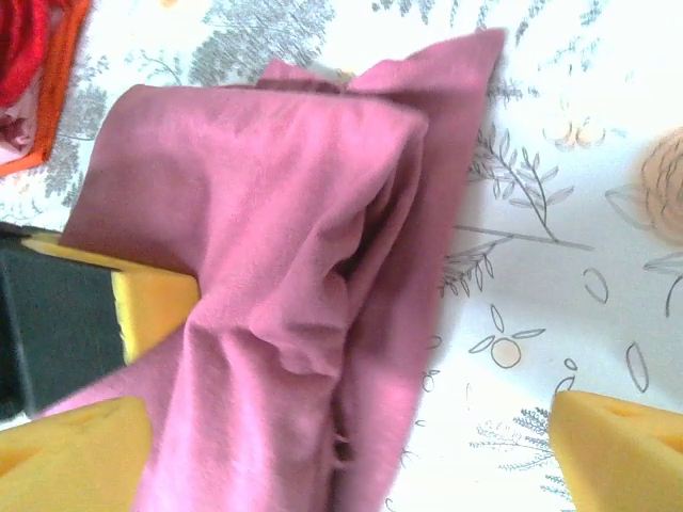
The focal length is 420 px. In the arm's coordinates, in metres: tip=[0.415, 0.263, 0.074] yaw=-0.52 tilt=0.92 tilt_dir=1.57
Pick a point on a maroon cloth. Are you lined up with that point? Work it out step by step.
Maroon cloth: at (306, 205)
Going straight down, the gripper lands at: (441, 406)
Error right in the picture ≈ -0.027 m
Error up in the picture ≈ 0.066 m
Picture right, in the arm's axes = (cos(yaw), sin(yaw)) = (cos(-0.52), sin(-0.52)) = (0.868, -0.497)
Picture up, in the arm's axes = (-sin(yaw), cos(yaw)) = (0.497, 0.868)
Move = error right × picture right + error up × picture up = -0.027 × (0.868, -0.497) + 0.066 × (0.497, 0.868) = (0.009, 0.071) m
New position = tip + move = (0.415, 0.263) + (0.009, 0.071) = (0.424, 0.334) m
Distance to move = √(0.009² + 0.071²) = 0.072 m
Lined up (within 0.02 m)? 0.072 ≥ 0.02, so no
